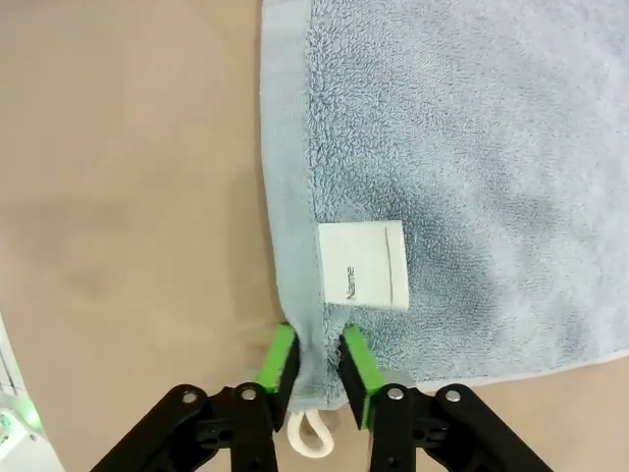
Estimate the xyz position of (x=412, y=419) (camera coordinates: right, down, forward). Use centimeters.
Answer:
(2.5, 4.8, 8.5)

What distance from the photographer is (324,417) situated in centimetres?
16.1

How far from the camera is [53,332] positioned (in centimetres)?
14.9

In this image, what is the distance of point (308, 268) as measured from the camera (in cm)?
14.1

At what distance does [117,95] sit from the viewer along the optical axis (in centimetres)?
12.6

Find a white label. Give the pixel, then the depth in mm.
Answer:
(364, 263), 138 mm

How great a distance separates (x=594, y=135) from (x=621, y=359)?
5.56 inches

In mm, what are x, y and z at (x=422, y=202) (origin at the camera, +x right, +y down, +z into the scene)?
(41, -13, 137)

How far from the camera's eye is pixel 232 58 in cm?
12.5

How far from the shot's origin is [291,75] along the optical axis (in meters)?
0.127

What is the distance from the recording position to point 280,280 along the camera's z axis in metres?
0.143

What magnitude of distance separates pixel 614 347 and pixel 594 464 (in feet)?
0.416

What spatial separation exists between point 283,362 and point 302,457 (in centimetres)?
8.7

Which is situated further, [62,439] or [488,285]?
[62,439]

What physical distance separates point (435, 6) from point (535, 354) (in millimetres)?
166

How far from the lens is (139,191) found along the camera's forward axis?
0.443 feet

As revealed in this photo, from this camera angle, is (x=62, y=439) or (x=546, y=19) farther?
(x=62, y=439)
